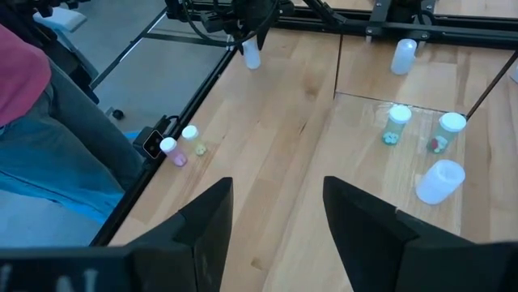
[request] Determine whether the gripper lies to the right or left of the yellowish bottle at column 189, row 133 in image coordinates.
Options: left | right
[reply] right
[request] With a forward move of 200 mm, do the fingertips end up short of where they'd be level with the pink bottle at column 173, row 152?
Options: Yes | No
[reply] Yes
[request] Gripper to the right of the pink bottle at column 173, row 152?
Options: Yes | No
[reply] Yes
